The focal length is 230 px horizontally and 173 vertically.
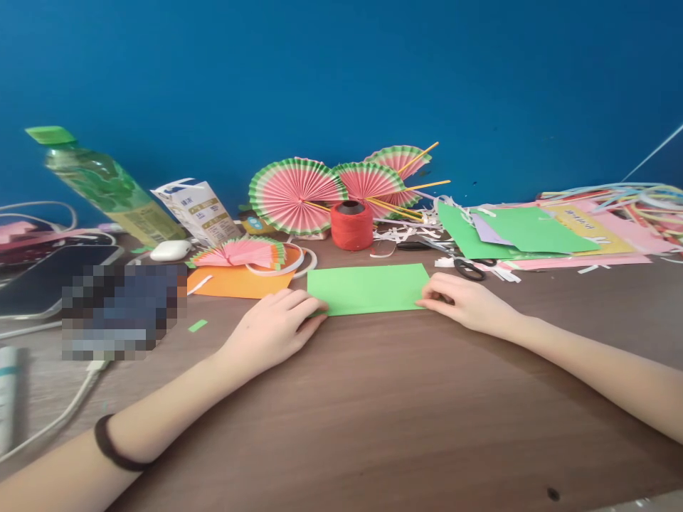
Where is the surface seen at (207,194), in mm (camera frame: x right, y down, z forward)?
(-189, -117, 350)

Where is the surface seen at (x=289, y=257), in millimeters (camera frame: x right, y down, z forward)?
(-75, 2, 346)

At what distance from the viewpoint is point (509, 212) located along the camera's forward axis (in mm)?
426

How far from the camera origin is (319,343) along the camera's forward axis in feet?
0.84

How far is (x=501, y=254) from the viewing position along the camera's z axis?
334 millimetres

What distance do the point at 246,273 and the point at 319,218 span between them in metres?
0.16

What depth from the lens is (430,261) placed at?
0.35m

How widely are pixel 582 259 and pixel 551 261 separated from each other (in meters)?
0.05

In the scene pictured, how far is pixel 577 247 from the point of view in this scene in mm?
329

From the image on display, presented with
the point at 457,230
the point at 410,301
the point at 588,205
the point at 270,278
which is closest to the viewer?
the point at 410,301

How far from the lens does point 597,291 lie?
0.28 metres

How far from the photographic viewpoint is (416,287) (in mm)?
302

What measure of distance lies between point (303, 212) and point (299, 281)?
0.486 ft

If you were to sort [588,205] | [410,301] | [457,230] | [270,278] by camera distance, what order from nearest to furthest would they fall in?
[410,301], [270,278], [457,230], [588,205]

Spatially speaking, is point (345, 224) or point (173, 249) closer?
point (345, 224)

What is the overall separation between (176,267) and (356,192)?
0.31 metres

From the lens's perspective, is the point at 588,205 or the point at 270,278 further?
the point at 588,205

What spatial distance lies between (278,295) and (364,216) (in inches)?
7.25

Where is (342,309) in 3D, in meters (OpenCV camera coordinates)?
(0.002, 0.091, 0.289)

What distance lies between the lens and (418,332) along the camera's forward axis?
25.2 cm

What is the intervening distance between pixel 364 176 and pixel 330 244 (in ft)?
0.51

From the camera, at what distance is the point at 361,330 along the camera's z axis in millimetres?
263
